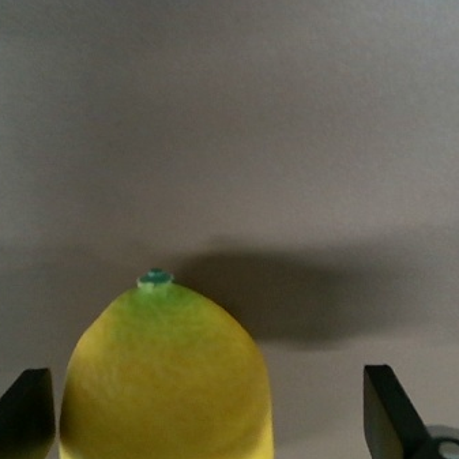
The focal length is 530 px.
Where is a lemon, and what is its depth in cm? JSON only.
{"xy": [166, 397], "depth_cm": 12.6}
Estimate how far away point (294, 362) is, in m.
0.180
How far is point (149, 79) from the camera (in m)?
0.140
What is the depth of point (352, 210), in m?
0.155
